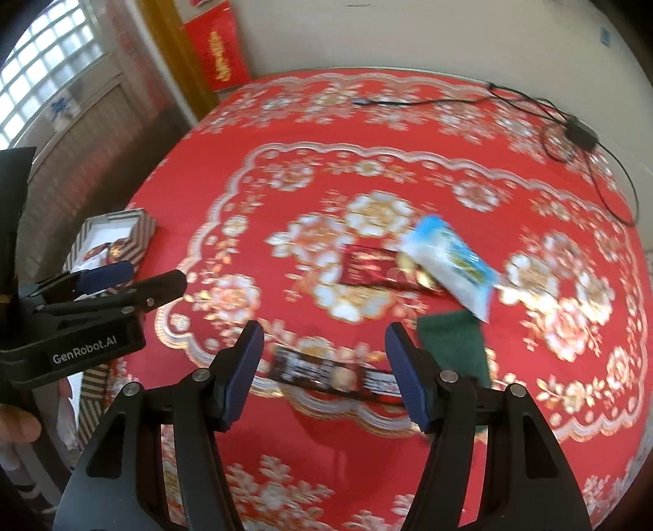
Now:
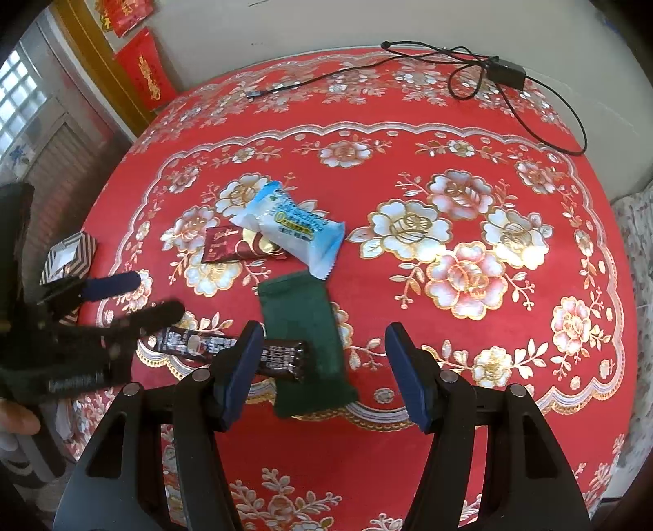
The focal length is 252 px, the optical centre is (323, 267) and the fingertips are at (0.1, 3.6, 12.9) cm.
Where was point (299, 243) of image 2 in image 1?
[468, 286]
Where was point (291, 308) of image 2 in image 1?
[450, 344]
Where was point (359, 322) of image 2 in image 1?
[502, 360]
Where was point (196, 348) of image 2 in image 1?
[351, 383]
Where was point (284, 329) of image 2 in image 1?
[443, 362]
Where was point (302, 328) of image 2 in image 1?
[460, 363]
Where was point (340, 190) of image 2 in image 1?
[481, 234]
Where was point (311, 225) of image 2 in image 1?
[485, 272]
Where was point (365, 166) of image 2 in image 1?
[495, 213]
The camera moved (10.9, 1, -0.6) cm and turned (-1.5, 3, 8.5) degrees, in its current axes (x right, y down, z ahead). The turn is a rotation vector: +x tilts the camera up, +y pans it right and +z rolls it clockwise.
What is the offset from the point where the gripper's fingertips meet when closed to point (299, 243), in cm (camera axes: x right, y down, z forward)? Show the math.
In image 1: (468, 286)
Lens distortion: too large to triangulate
Estimated depth ~ 16.6 cm
Right of the camera = (x - centre x) * depth / focal length = (299 - 323) * 16.6 / 252 = -1.6 cm
Down from the camera = (y - centre y) * depth / focal length = (243 - 267) * 16.6 / 252 = -1.6 cm
Offset = (right, down, depth) - fingertips = (-1.6, -1.6, 16.6) - (0.1, 3.6, 12.9) = (-1.7, -5.2, 3.7) cm
Would closing now pinch that exact spot? no
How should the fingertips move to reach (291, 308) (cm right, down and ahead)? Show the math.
In image 1: (450, 344)
Lens distortion: too large to triangulate
Estimated depth ~ 16.2 cm
Right of the camera = (x - centre x) * depth / focal length = (291 - 323) * 16.2 / 252 = -2.1 cm
Down from the camera = (y - centre y) * depth / focal length = (308 - 267) * 16.2 / 252 = 2.6 cm
Offset = (right, down, depth) - fingertips = (-2.1, 2.6, 16.2) - (0.1, 3.6, 12.9) = (-2.2, -1.0, 3.3) cm
Would closing now pinch that exact spot? no
